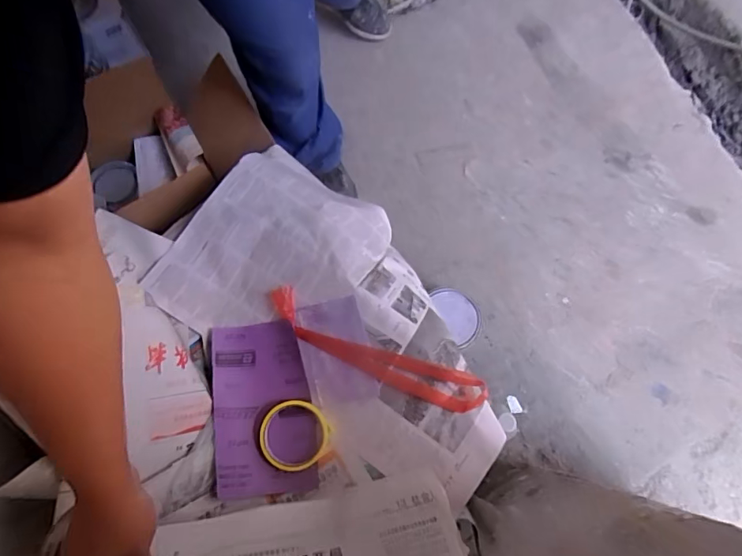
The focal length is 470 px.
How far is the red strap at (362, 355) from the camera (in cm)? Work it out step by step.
Edge pixels: (269, 298), (485, 401)
Physical span ~ 32.6 cm
Apparent span = sqrt((485 - 269)**2 + (401 - 298)**2) = 239 px
Distance = focal length * physical span / apparent span = 470 * 32.6 / 239 = 64.1 cm
